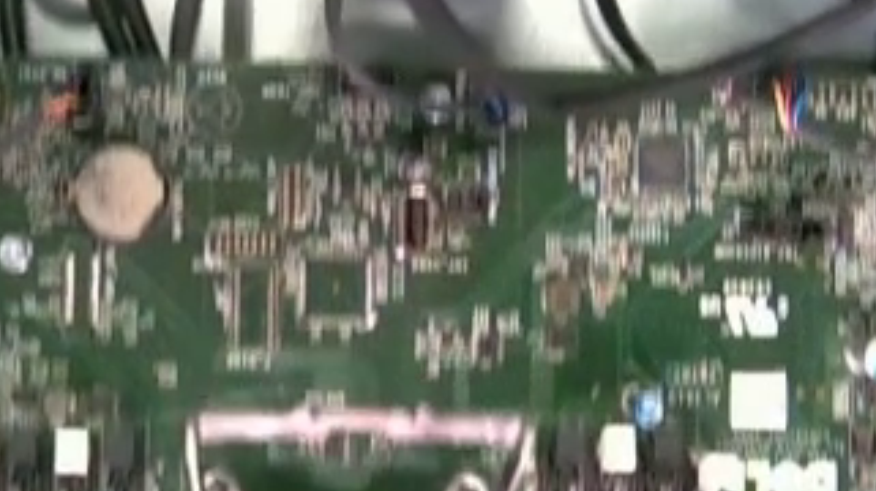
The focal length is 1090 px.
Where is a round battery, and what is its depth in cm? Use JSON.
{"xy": [118, 189], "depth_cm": 24.0}
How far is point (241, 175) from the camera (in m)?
0.247
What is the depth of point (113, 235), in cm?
24.4
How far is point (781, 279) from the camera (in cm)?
24.7
